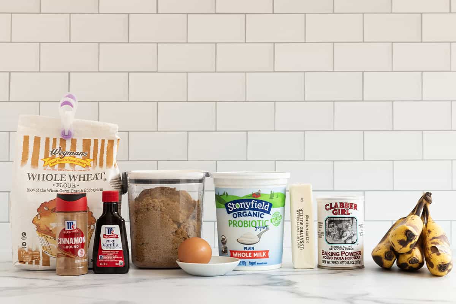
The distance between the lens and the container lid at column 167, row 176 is 95.9 centimetres.
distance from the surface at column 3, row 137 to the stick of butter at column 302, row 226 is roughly 60.4 centimetres
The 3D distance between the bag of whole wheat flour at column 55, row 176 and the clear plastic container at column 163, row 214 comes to 16.4 centimetres.
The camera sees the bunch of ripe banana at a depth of 95.7 centimetres.
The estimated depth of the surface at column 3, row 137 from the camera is 124.4 centimetres.
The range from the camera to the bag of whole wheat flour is 96.6 centimetres.
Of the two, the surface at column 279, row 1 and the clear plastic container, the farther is the surface at column 279, row 1.
